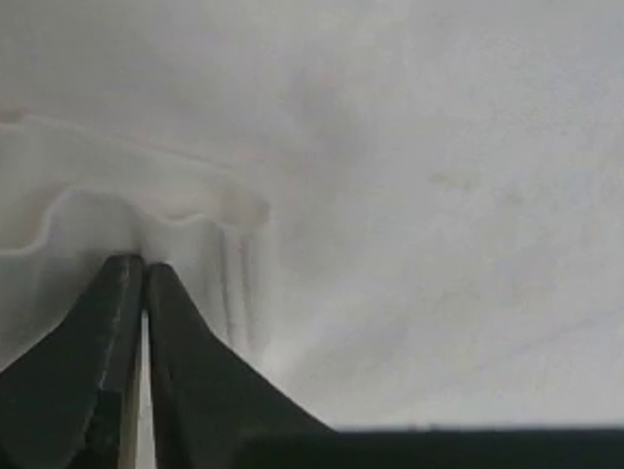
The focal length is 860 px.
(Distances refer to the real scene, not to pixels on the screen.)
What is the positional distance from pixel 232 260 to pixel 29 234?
36 millimetres

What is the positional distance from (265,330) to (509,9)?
0.229ft

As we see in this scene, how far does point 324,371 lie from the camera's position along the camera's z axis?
0.562ft

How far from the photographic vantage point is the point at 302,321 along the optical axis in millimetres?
164

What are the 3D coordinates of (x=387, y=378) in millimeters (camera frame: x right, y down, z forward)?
(14, 28, 175)

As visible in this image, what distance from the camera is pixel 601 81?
0.15 metres

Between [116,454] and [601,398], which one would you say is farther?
[601,398]

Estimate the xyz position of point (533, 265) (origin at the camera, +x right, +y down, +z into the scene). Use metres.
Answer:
(0.040, 0.005, 0.167)

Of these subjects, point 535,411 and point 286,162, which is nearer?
point 286,162

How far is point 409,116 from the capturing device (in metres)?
0.14

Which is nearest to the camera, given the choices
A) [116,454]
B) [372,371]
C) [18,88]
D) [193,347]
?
[116,454]

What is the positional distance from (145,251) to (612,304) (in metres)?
0.09

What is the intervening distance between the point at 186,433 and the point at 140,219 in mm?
71

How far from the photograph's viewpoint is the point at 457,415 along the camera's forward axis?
0.18 metres

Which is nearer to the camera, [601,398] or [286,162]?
[286,162]

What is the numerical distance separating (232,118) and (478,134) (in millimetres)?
42

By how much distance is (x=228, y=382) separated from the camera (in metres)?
0.09

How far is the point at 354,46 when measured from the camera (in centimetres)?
13.6

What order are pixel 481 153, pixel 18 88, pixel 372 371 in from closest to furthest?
pixel 18 88, pixel 481 153, pixel 372 371

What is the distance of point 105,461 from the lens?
6.5 cm

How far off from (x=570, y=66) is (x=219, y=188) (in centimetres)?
6.0

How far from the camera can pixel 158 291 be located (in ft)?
0.41

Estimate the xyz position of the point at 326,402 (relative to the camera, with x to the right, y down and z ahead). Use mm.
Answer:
(2, 33, 176)
